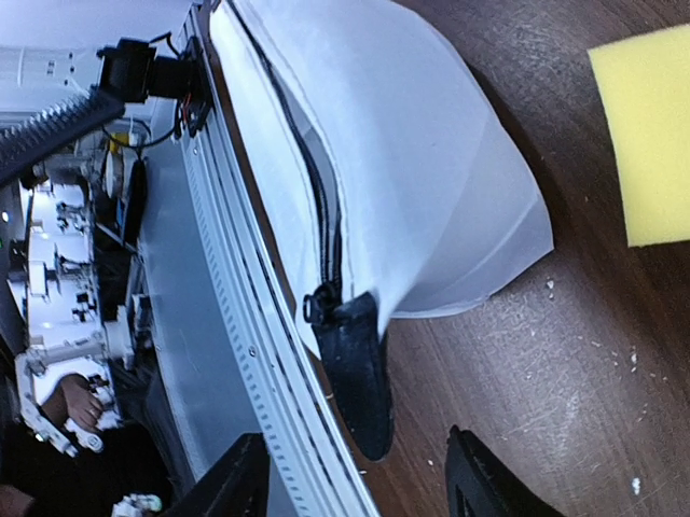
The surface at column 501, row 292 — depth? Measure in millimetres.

158

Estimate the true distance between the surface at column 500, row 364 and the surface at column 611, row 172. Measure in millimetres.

100

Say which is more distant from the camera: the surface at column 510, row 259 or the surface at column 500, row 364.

surface at column 500, row 364

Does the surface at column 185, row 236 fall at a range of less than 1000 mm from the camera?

Yes

